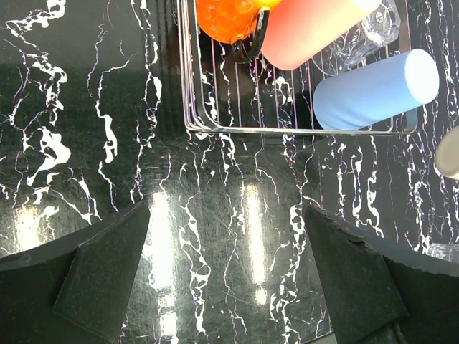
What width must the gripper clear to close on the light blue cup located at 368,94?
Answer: 6.8 centimetres.
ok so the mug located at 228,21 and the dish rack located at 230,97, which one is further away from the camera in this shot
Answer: The dish rack.
